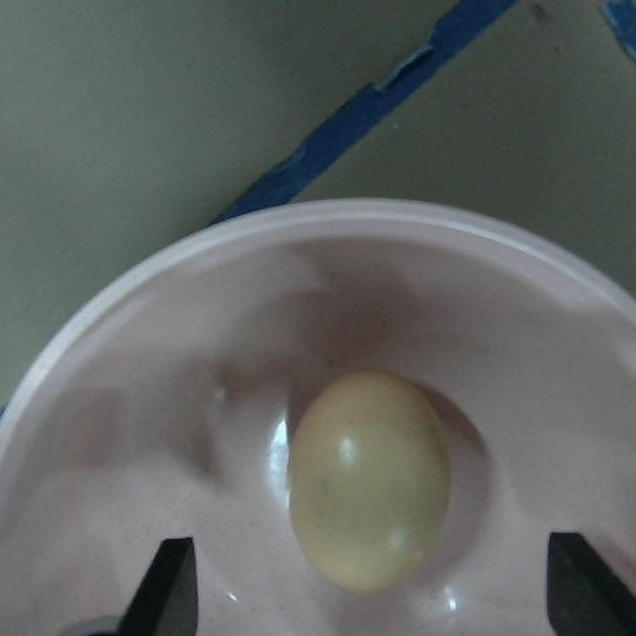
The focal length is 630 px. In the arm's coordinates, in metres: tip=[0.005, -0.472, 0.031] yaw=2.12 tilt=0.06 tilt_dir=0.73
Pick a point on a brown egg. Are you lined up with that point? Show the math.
Brown egg: at (369, 479)
Spot straight below the gripper: (367, 557)
Offset right in the image ≈ 0.000 m
Offset up in the image ≈ 0.025 m
Image right, in the arm's axes = (cos(yaw), sin(yaw)) = (cos(2.12), sin(2.12)) = (-0.522, 0.853)
Image up, in the arm's axes = (-sin(yaw), cos(yaw)) = (-0.853, -0.522)
Move = offset right × image right + offset up × image up = 0.000 × (-0.522, 0.853) + 0.025 × (-0.853, -0.522) = (-0.021, -0.013) m
Target = tip + move = (0.005, -0.472) + (-0.021, -0.013) = (-0.016, -0.485) m
Distance to move = √((-0.021)² + (-0.013)²) = 0.025 m
Lined up (within 0.02 m)? 0.025 ≥ 0.02, so no
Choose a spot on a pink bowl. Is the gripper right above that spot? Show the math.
Pink bowl: at (149, 342)
Spot straight below the gripper: (367, 557)
Offset right in the image ≈ -0.048 m
Offset up in the image ≈ 0.059 m
Image right, in the arm's axes = (cos(yaw), sin(yaw)) = (cos(2.12), sin(2.12)) = (-0.522, 0.853)
Image up, in the arm's axes = (-sin(yaw), cos(yaw)) = (-0.853, -0.522)
Move = offset right × image right + offset up × image up = -0.048 × (-0.522, 0.853) + 0.059 × (-0.853, -0.522) = (-0.025, -0.072) m
Target = tip + move = (0.005, -0.472) + (-0.025, -0.072) = (-0.020, -0.544) m
Distance to move = √((-0.025)² + (-0.072)²) = 0.076 m
Lined up (within 0.02 m)? 0.076 ≥ 0.02, so no
